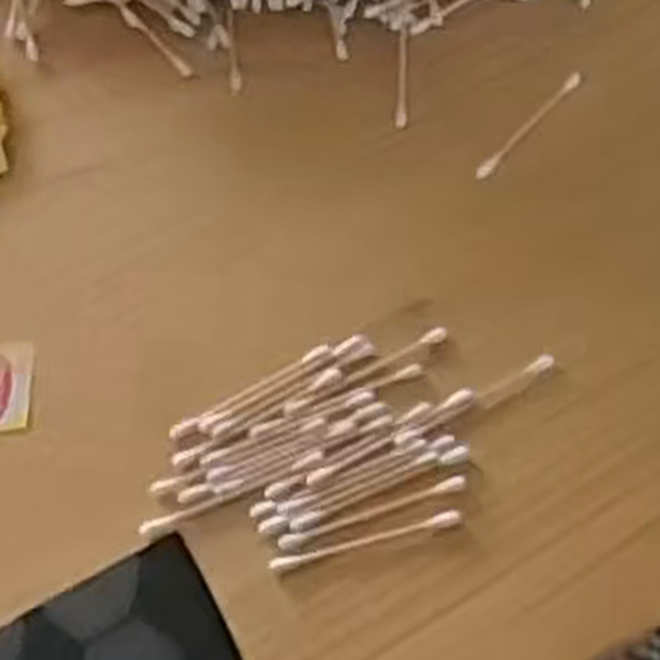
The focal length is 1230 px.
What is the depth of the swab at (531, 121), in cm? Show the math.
Opposite edges: (475, 179), (581, 73)
Actual span ≈ 6.9 cm
Span in pixels = √((581 − 475)² + (179 − 73)²) = 150 px
Depth = focal length × actual span / span in pixels = 1230 × 6.9 / 150 = 56.6 cm
